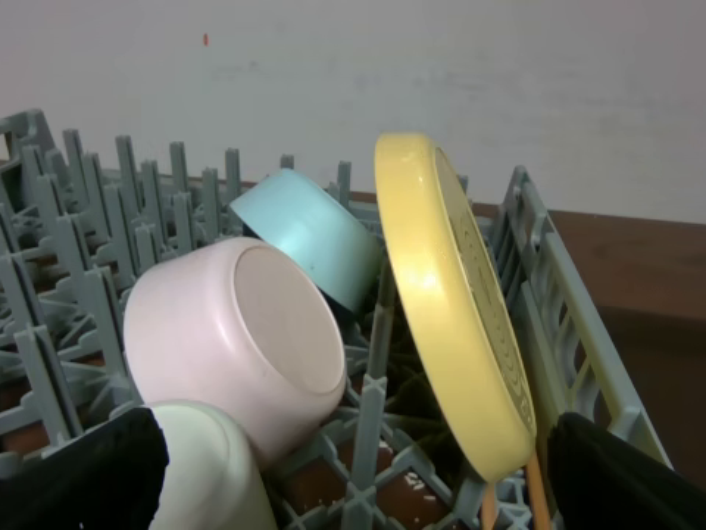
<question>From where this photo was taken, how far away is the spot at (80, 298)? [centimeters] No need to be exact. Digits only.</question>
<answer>36</answer>
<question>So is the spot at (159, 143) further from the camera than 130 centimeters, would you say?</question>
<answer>no</answer>
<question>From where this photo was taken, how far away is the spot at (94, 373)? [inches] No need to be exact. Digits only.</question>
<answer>12</answer>
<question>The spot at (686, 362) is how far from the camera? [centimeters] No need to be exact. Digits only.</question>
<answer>37</answer>
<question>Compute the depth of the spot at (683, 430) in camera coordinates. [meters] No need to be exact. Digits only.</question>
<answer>0.31</answer>
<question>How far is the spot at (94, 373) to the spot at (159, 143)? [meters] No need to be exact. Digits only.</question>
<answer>0.38</answer>
